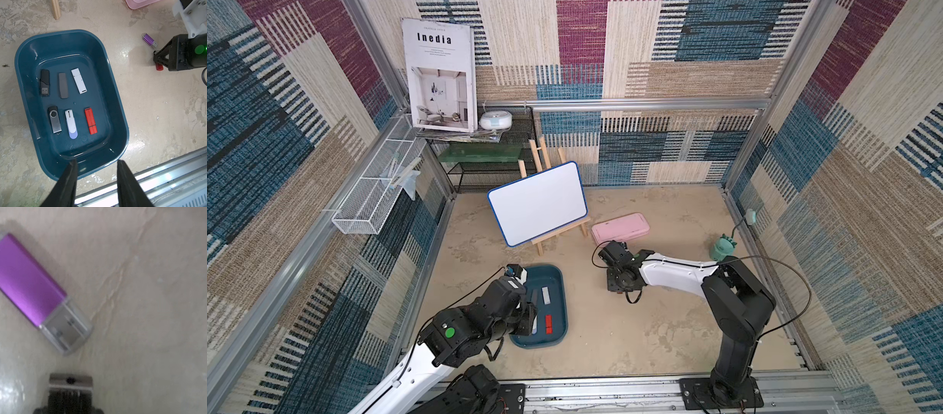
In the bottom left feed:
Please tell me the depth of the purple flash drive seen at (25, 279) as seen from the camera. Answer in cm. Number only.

8.2

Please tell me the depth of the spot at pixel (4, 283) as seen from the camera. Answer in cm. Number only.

8.1

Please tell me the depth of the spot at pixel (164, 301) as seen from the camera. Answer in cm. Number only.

9.8

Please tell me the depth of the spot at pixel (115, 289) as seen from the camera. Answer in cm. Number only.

9.5

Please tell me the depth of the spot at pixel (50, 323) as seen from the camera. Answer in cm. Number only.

8.6

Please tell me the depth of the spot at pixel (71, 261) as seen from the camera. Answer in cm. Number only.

9.0

